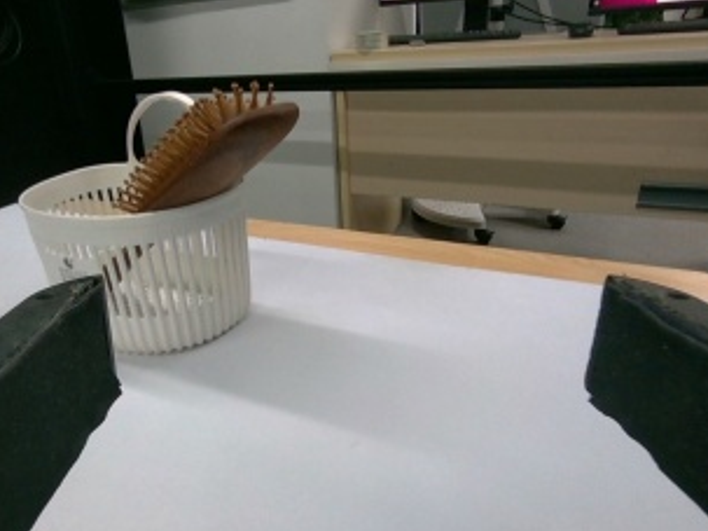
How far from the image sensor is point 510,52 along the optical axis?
1.286m

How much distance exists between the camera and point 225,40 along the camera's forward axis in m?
1.504

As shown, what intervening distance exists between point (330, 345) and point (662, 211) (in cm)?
128.1

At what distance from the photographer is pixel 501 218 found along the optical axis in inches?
88.48

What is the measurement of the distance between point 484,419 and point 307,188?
1.419 m

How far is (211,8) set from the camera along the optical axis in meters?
1.481

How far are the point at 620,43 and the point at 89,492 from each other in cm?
135.2

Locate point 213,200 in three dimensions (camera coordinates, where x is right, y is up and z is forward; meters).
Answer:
(-0.086, 0.040, 0.305)

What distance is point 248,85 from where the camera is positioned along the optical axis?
122.5cm

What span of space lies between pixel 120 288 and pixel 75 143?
4.796ft

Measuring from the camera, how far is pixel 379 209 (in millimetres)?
1918

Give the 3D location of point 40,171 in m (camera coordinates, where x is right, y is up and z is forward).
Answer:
(-0.977, 0.292, 1.486)

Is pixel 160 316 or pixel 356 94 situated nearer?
pixel 160 316

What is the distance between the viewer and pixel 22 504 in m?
0.064

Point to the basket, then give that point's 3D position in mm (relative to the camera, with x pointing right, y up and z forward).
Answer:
[148, 267], at (-125, -1, 297)

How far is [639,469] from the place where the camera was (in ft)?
0.795

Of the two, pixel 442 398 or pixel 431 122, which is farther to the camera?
pixel 431 122

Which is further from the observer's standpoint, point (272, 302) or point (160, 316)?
point (272, 302)
